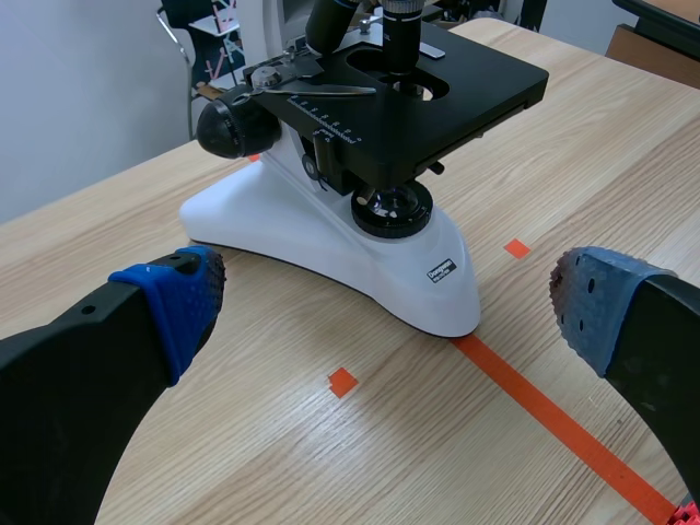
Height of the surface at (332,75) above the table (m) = 0.187
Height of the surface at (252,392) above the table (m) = 0.000
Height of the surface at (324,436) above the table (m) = 0.000
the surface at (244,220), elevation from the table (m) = 0.051
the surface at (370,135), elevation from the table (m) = 0.185
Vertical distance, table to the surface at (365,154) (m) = 0.183
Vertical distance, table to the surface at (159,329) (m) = 0.236
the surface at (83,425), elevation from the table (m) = 0.243
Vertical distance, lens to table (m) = 0.313
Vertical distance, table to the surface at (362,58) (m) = 0.181
